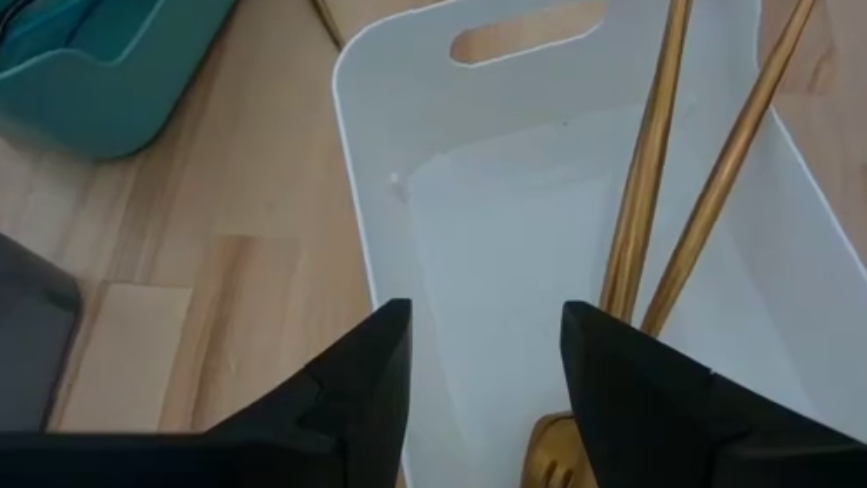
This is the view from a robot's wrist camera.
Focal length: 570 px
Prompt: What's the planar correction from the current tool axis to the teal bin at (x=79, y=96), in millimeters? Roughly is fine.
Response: Correction is 165 millimeters to the left and 29 millimeters up.

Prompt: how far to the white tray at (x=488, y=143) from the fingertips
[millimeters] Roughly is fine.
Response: Around 155 millimeters to the white tray at (x=488, y=143).

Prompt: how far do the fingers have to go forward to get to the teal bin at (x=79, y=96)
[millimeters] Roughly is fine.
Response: The teal bin at (x=79, y=96): 146 millimeters.

